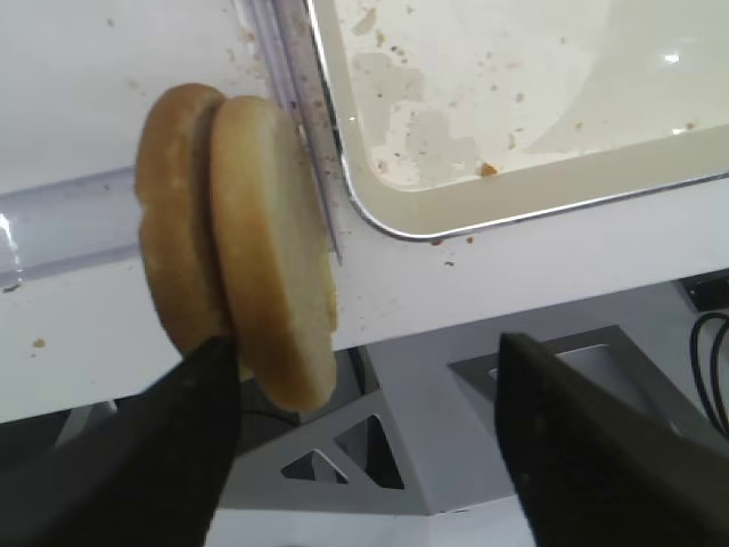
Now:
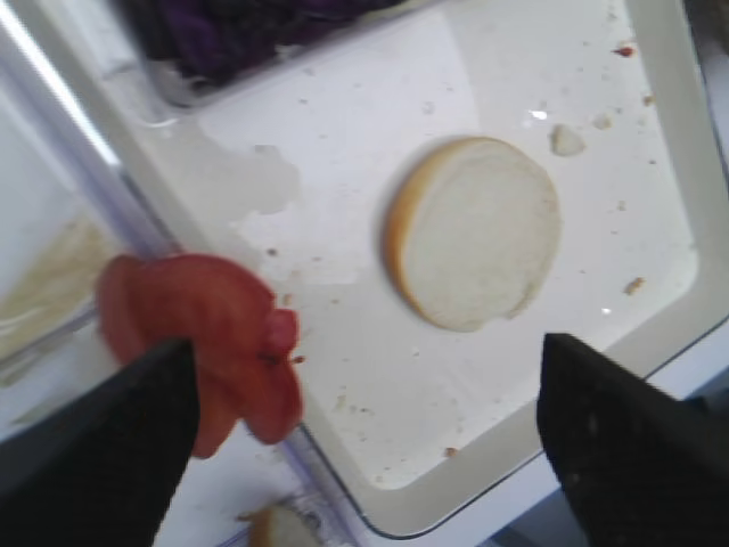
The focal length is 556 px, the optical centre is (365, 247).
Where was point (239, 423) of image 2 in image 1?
out of view
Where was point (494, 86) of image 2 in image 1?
out of view
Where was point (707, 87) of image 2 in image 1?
out of view
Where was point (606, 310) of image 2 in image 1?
out of view
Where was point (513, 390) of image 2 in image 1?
[614, 121]
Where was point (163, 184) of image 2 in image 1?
out of view
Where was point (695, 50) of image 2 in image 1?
out of view
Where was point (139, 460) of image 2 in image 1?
on the gripper
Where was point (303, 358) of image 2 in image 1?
out of view
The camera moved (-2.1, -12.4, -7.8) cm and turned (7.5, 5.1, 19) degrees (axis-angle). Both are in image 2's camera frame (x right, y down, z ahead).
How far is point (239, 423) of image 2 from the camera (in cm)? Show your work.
Same point in image 1: out of view, so can't triangulate
Depth ≈ 26.5 cm
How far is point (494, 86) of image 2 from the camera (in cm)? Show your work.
Same point in image 1: out of view, so can't triangulate
Depth ≈ 25.8 cm
